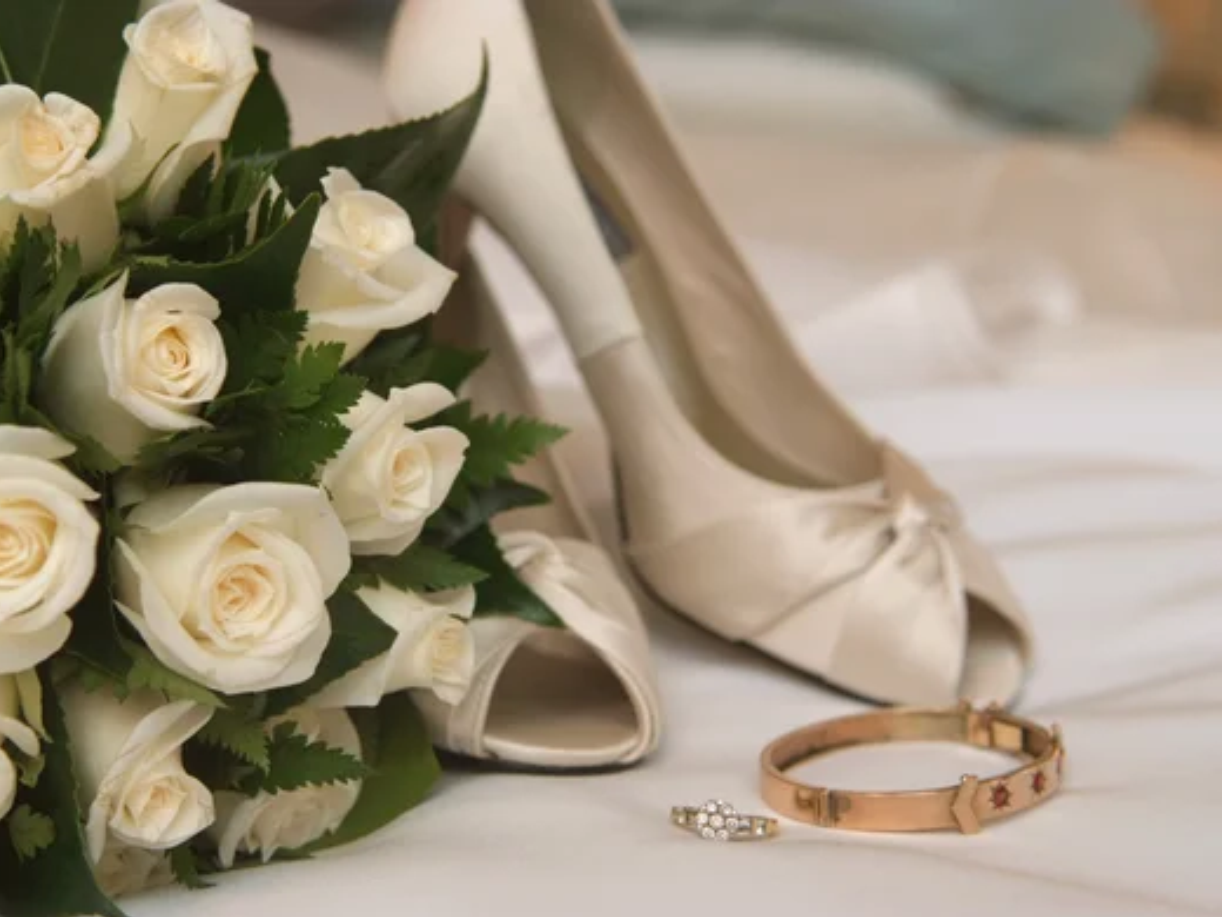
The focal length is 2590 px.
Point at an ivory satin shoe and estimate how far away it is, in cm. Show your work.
Position in the image: (576, 581)
Edge pixels: (473, 262), (572, 765)
Apparent span = sqrt((572 - 473)^2 + (765 - 262)^2) = 513 px
Physical span ≈ 12.4 cm
Distance from the camera = focal length * physical span / apparent span = 2590 * 12.4 / 513 = 62.6 cm
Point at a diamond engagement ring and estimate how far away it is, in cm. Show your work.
Position in the image: (722, 821)
Edge pixels: (670, 814), (774, 828)
Apparent span = sqrt((774 - 670)^2 + (828 - 814)^2) = 105 px
Physical span ≈ 2.3 cm
Distance from the camera = focal length * physical span / apparent span = 2590 * 2.3 / 105 = 56.7 cm
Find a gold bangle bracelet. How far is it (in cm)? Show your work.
Position in the image: (917, 802)
Edge pixels: (762, 781), (1063, 762)
Apparent span = sqrt((1063 - 762)^2 + (781 - 762)^2) = 302 px
Physical span ≈ 6.7 cm
Distance from the camera = focal length * physical span / apparent span = 2590 * 6.7 / 302 = 57.5 cm
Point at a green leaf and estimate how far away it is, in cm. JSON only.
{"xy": [59, 859], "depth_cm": 51.1}
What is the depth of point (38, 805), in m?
0.516
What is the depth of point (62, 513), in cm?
48.8
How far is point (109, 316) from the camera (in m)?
0.502
